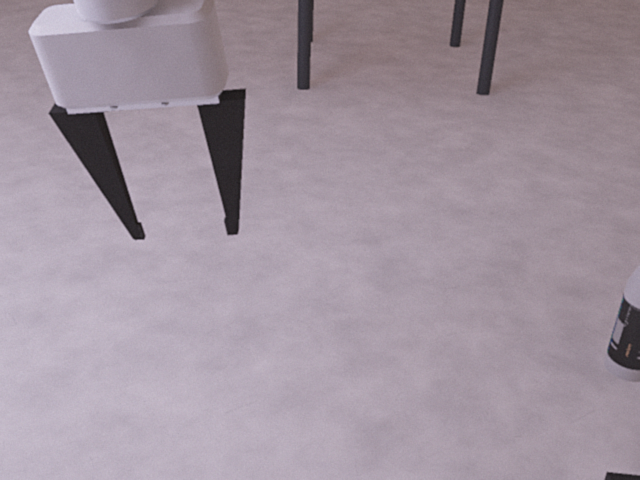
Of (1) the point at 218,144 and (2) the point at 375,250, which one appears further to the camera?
(2) the point at 375,250

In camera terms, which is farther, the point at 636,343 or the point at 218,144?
the point at 636,343

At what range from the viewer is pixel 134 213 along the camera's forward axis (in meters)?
0.54

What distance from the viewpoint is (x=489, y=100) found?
1463 millimetres

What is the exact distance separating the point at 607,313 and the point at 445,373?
0.765 feet

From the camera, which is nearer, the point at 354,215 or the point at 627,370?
the point at 627,370

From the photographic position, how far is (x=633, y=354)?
0.70 m

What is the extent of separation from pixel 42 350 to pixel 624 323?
58.9 cm

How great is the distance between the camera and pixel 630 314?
68.8 cm

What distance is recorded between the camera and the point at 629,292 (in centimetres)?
68.5

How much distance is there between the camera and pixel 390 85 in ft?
5.02

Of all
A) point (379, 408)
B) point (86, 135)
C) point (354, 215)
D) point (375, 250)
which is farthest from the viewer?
point (354, 215)

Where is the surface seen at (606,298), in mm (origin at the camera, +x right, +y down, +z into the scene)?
(342, 70, 846)

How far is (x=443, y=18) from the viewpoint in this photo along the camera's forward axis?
82.58 inches

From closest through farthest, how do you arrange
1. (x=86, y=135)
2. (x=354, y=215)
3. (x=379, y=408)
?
(x=86, y=135), (x=379, y=408), (x=354, y=215)

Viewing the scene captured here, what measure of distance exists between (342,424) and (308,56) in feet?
3.18

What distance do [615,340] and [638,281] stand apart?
2.86 inches

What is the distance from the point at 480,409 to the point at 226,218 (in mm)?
321

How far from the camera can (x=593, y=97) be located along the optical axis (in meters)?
1.50

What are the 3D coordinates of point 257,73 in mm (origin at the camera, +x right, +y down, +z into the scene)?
(-139, -371, 1578)

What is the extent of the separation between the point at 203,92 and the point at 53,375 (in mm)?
392

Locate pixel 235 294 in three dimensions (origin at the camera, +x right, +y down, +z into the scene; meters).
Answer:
(-0.099, 0.064, 0.831)

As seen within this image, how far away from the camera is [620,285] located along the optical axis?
0.87 metres
